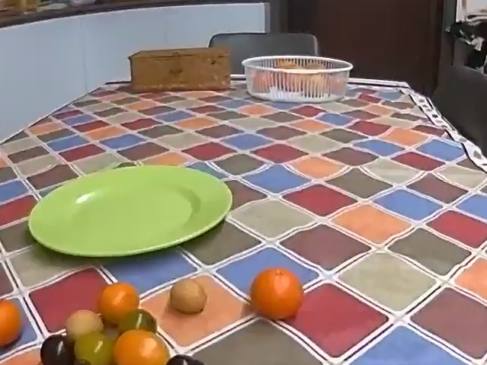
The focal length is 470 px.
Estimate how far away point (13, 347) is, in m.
0.319
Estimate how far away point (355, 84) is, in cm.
120.4
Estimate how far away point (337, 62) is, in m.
1.099
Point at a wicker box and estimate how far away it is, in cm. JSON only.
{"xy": [171, 69], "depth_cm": 111.6}
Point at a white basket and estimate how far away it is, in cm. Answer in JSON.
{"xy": [281, 76], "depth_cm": 102.4}
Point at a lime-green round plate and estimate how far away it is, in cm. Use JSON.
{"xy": [145, 206], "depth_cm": 51.9}
